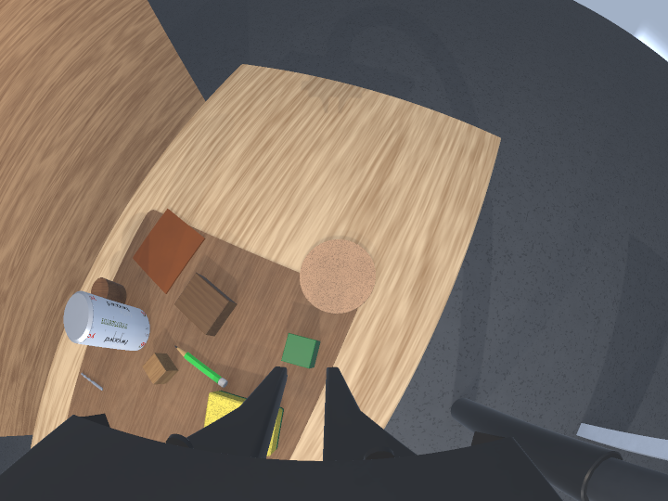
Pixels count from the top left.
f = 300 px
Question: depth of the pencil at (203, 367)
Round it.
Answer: Estimated at 35 cm.

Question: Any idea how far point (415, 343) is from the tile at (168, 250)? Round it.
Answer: Best guess: 37 cm.

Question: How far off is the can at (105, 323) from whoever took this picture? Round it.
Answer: Estimated at 29 cm.

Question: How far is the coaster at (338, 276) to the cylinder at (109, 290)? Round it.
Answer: They're about 34 cm apart.

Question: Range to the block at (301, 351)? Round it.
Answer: Its depth is about 32 cm.

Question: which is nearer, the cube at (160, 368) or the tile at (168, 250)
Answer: The cube is the nearer one.

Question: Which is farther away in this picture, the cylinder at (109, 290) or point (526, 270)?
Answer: Point (526, 270) is the more distant one.

